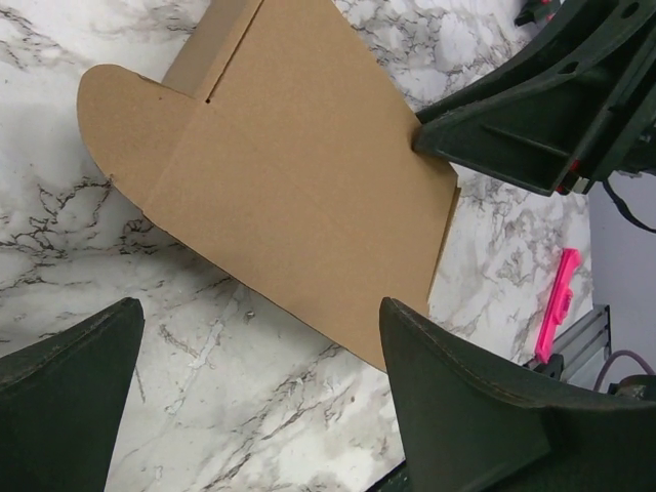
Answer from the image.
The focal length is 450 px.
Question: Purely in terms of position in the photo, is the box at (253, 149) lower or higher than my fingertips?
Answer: Higher

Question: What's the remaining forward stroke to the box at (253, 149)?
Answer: 6.1 cm

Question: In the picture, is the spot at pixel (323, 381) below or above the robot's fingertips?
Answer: Below

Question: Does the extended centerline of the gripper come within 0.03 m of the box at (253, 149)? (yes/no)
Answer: Yes

